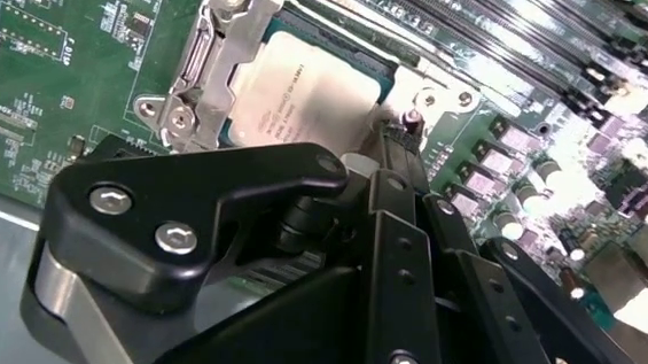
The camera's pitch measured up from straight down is 32°.
